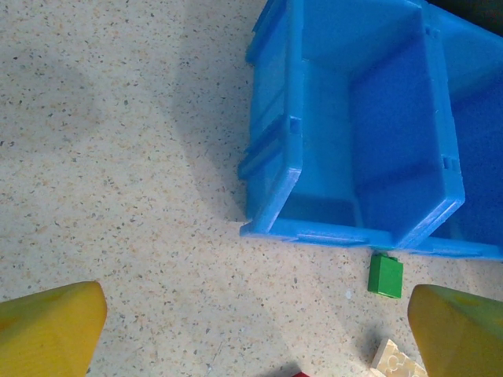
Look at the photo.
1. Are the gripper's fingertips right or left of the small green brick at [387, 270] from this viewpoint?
left
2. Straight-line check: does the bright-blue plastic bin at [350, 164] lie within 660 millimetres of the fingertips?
yes
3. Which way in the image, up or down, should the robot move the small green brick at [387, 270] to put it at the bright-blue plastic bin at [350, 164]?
up
